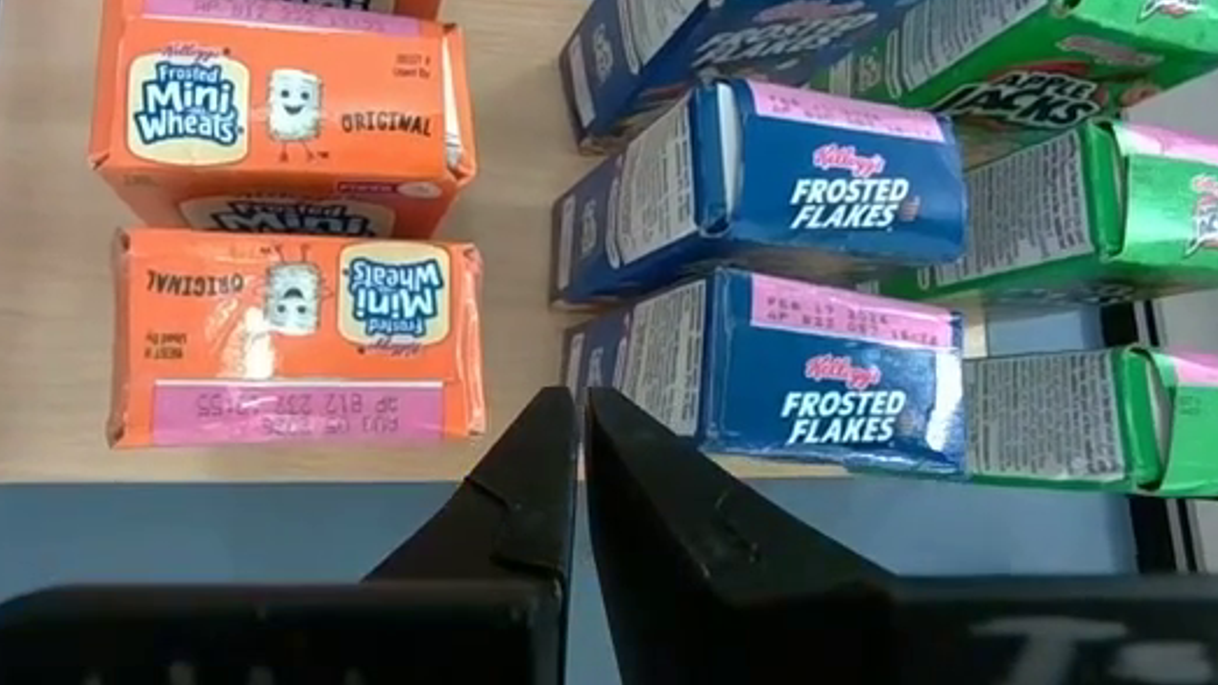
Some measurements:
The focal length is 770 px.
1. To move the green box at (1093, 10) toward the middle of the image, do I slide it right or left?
Left.
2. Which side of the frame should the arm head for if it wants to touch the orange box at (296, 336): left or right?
Left.
